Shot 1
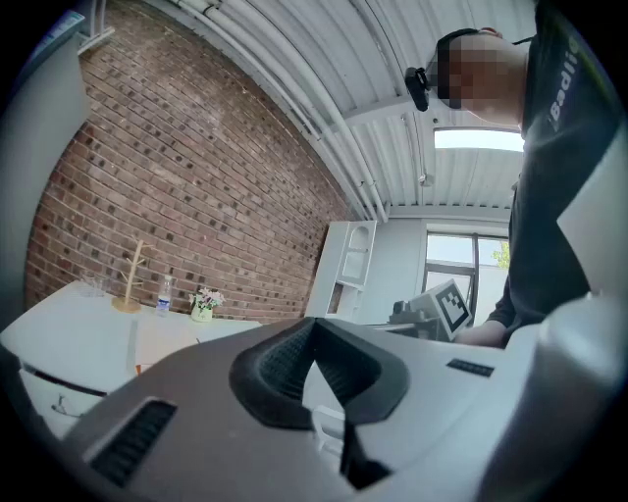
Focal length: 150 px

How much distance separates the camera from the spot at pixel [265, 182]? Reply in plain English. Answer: Along the camera's viewing axis, the spot at pixel [265, 182] is 108.5 cm out.
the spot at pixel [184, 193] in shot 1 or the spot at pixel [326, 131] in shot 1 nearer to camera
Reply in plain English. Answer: Between the spot at pixel [184, 193] in shot 1 and the spot at pixel [326, 131] in shot 1, the one closer to the camera is the spot at pixel [184, 193] in shot 1.
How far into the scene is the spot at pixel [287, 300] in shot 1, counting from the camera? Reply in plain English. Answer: The image puts the spot at pixel [287, 300] in shot 1 at a depth of 136.2 cm.
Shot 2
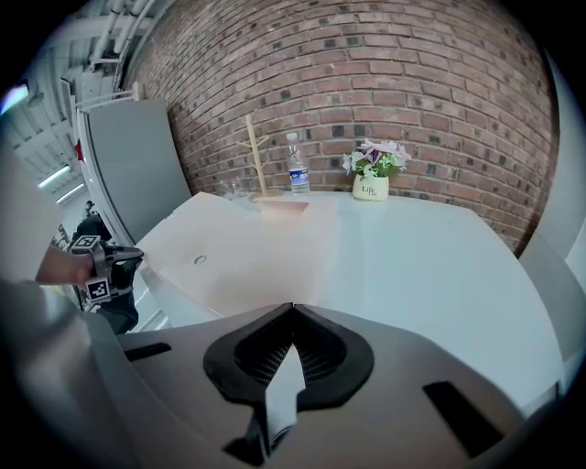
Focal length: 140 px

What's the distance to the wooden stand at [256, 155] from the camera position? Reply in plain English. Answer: The depth of the wooden stand at [256, 155] is 49.7 cm.
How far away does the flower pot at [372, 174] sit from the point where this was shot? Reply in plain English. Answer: The estimated depth of the flower pot at [372, 174] from the camera is 36.2 cm.
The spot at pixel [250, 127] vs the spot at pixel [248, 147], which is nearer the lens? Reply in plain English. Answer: Between the spot at pixel [248, 147] and the spot at pixel [250, 127], the nearer to the camera turns out to be the spot at pixel [250, 127].
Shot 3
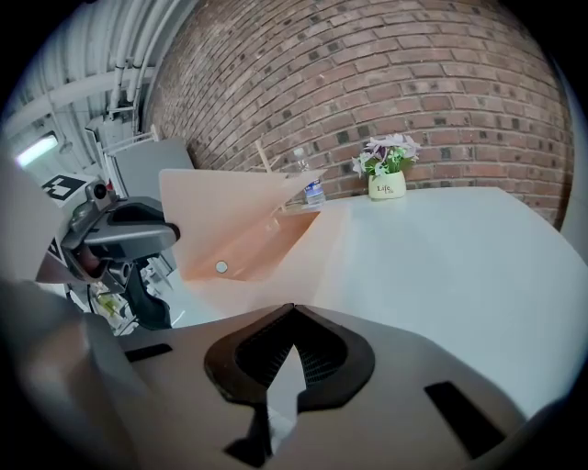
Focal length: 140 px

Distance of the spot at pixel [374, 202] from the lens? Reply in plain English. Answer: From the viewpoint of this photo, the spot at pixel [374, 202] is 40.4 cm away.
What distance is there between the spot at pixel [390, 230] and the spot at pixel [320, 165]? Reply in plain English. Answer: Going straight from the spot at pixel [390, 230] to the spot at pixel [320, 165] covers 40.1 cm.
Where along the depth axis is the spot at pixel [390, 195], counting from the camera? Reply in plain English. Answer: The spot at pixel [390, 195] has a depth from the camera of 37.3 cm.
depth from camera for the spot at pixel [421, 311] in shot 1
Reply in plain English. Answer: The depth of the spot at pixel [421, 311] in shot 1 is 15.4 cm.
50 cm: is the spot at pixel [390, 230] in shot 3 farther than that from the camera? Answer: no
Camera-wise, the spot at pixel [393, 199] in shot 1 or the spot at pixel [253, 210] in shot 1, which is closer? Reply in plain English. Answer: For the spot at pixel [393, 199] in shot 1 versus the spot at pixel [253, 210] in shot 1, closer to the camera is the spot at pixel [253, 210] in shot 1.
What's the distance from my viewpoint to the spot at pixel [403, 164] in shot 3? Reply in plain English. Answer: The camera sees the spot at pixel [403, 164] in shot 3 at a depth of 33.3 cm.
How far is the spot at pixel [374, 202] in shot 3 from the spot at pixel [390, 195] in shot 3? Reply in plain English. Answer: The real-world distance between the spot at pixel [374, 202] in shot 3 and the spot at pixel [390, 195] in shot 3 is approximately 5.3 cm.
